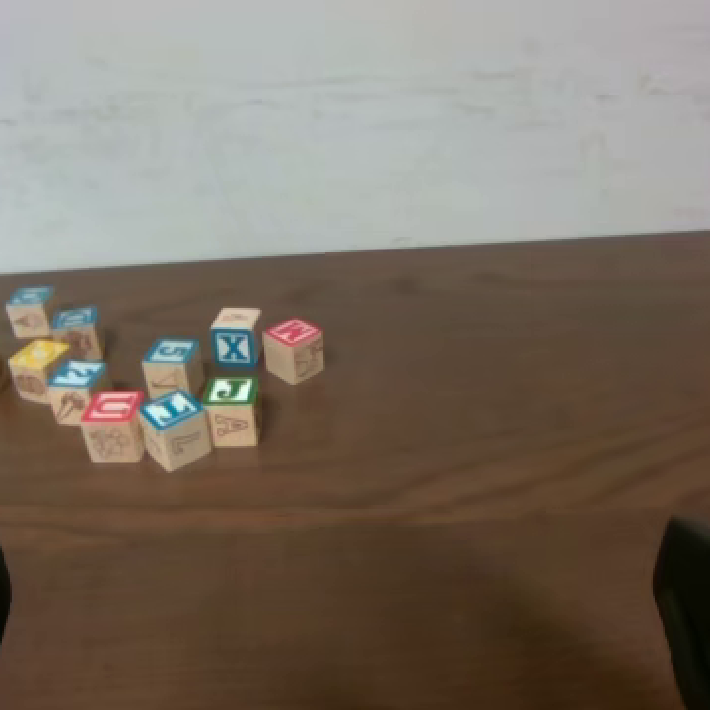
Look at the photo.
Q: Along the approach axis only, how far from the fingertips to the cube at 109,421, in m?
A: 0.24 meters
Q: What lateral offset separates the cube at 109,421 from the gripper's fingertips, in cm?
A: 12 centimeters left
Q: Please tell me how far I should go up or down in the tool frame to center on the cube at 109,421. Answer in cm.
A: 11 centimeters down
